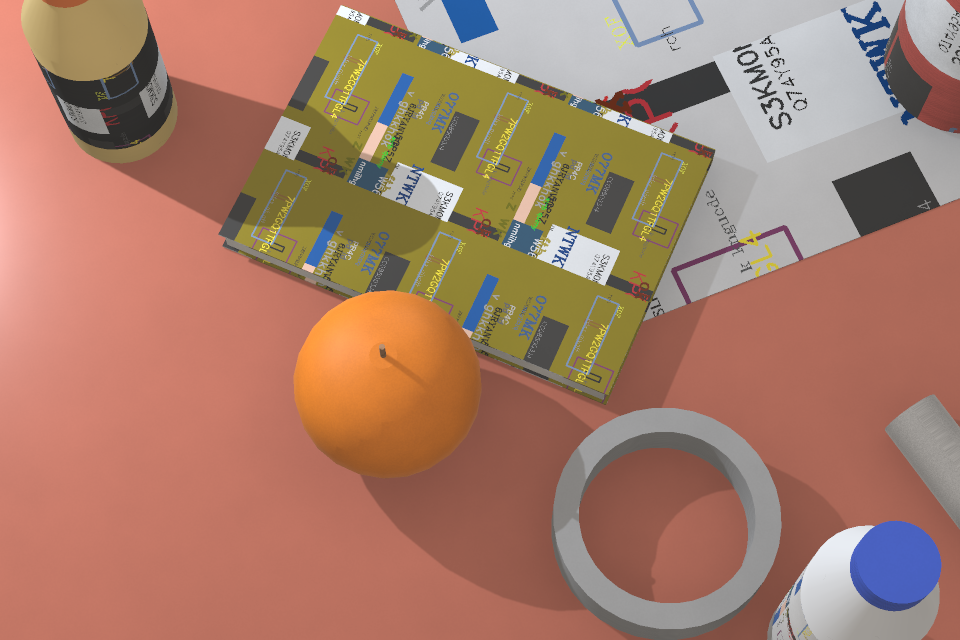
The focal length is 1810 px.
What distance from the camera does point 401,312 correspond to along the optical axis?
2.509 feet

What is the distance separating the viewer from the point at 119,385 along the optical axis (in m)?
0.828

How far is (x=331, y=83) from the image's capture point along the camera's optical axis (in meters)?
0.866

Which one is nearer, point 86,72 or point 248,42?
point 86,72

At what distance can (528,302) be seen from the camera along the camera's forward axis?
825 mm

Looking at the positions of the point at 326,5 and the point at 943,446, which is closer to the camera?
the point at 943,446

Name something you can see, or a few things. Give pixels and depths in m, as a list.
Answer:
- bottle (864, 587): 0.644 m

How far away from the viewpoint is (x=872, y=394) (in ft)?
2.706

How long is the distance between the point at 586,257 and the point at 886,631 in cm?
24.2

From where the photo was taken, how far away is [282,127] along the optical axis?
857mm

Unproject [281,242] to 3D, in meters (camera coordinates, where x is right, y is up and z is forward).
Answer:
(-0.091, 0.036, 0.836)

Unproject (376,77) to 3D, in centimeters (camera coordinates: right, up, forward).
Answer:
(-4.9, 11.6, 86.7)

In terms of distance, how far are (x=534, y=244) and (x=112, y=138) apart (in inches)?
7.96

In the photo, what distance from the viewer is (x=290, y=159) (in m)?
0.851

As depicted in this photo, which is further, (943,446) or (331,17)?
(331,17)

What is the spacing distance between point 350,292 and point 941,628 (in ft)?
0.992

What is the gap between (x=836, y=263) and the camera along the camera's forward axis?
2.782ft

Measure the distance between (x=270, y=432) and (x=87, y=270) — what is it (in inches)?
4.69
